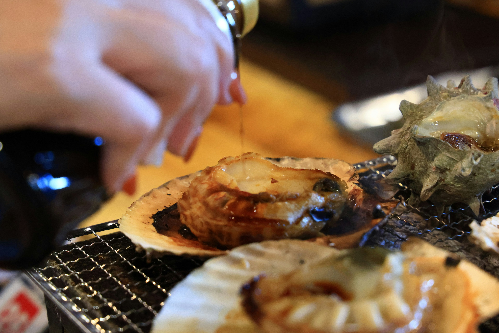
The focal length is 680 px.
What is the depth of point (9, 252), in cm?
21.3
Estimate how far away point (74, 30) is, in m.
0.197
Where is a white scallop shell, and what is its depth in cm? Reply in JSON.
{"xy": [180, 185], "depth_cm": 32.2}
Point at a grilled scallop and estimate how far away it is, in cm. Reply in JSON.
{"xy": [255, 206], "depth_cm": 26.8}
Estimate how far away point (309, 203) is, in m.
0.269
